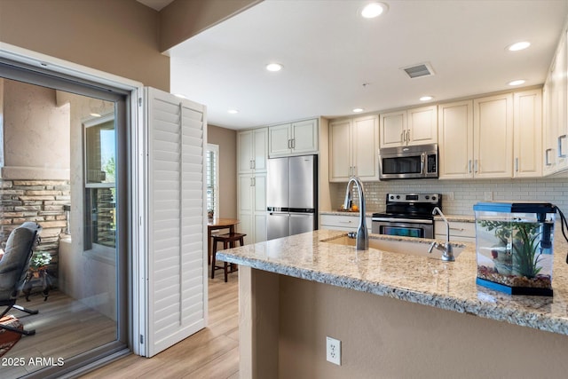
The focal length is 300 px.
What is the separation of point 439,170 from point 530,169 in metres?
0.86

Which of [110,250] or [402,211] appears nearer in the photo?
[110,250]

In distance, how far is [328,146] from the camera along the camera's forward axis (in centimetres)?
460

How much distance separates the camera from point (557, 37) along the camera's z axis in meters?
2.12

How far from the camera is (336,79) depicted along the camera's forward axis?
9.77 ft

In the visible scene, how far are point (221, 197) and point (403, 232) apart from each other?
2.98 metres

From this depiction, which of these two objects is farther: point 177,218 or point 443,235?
point 443,235

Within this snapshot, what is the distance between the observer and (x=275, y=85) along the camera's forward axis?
3.15m

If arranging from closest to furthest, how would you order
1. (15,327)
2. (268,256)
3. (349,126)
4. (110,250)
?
1. (268,256)
2. (15,327)
3. (110,250)
4. (349,126)

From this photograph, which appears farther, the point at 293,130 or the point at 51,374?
the point at 293,130

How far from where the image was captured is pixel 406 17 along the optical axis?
6.24ft

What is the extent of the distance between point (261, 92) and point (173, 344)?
8.52ft

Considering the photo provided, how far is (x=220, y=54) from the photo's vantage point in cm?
243

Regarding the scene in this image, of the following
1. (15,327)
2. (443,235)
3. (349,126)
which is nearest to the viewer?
(15,327)

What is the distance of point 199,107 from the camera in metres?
2.57

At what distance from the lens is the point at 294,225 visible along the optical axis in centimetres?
459

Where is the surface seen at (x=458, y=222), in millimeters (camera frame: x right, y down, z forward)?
(1961, 369, 3365)

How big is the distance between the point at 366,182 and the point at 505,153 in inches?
68.6

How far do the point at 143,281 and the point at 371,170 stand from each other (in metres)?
3.16

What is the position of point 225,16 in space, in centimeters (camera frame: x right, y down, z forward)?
(-38, -112, 194)

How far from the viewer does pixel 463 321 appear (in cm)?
108

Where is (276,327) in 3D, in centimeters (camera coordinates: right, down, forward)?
(-4, 73, 159)
